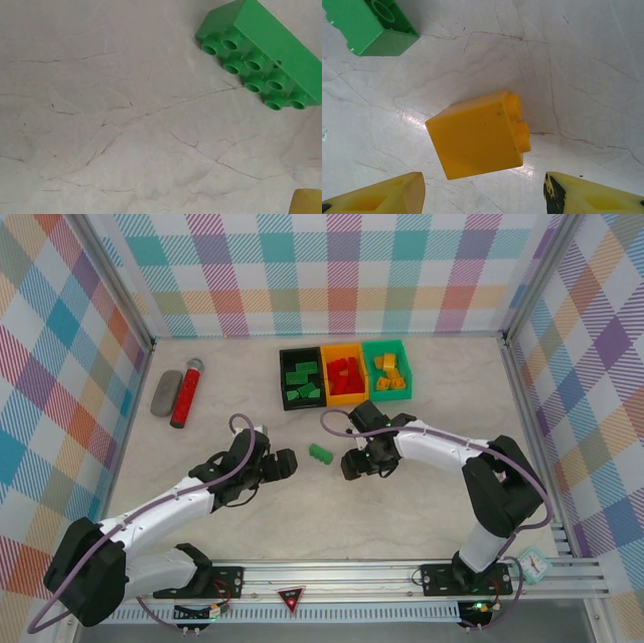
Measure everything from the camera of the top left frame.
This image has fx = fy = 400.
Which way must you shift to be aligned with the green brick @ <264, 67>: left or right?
My answer: right.
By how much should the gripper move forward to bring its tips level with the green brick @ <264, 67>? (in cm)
10.3 centimetres forward.
